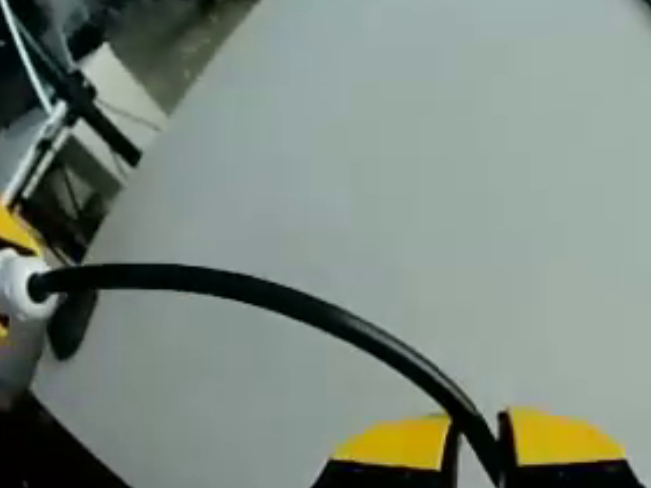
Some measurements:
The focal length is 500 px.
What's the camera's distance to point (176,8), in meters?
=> 4.168 meters.
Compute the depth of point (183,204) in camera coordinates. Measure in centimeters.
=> 54.7 centimeters.
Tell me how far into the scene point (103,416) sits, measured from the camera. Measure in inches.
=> 16.8 inches.
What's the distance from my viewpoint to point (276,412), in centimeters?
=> 31.7 centimeters.
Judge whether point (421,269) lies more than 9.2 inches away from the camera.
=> Yes.
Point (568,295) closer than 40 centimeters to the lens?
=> Yes.
